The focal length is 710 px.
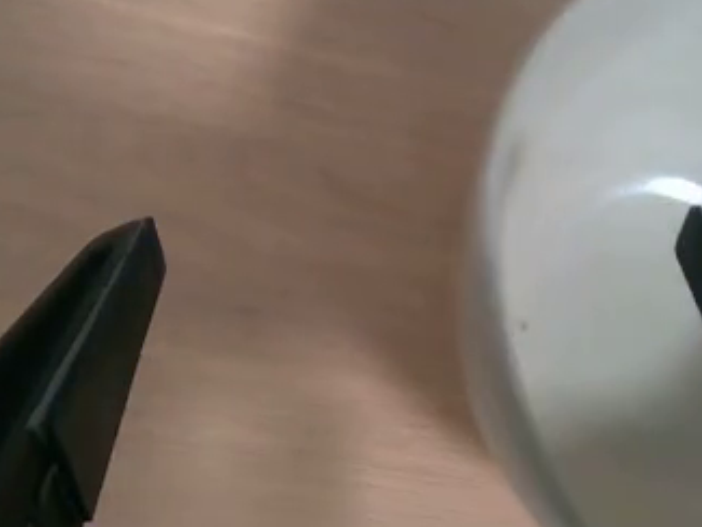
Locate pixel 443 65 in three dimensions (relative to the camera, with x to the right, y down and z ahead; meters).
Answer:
(0.024, -0.050, 0.177)

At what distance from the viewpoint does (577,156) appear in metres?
0.156

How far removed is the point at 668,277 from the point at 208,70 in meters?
0.119

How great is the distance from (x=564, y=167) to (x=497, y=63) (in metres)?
0.040

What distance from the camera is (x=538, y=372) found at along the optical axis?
0.157 meters

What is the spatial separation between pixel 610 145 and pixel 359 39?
0.065 m

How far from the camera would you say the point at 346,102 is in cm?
17.0

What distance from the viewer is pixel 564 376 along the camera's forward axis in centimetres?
15.8

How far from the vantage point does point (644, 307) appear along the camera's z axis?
16.4cm

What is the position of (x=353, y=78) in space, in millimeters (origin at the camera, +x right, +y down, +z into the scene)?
(1, -45, 172)

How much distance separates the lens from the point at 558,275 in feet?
0.524

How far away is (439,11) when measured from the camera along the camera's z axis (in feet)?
0.596

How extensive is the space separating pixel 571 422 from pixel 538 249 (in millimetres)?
40

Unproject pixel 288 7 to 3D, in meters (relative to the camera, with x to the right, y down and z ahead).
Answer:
(-0.015, -0.063, 0.173)

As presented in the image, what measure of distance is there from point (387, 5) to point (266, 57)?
3.5cm

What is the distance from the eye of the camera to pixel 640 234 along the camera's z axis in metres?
0.165

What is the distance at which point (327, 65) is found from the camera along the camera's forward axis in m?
0.171
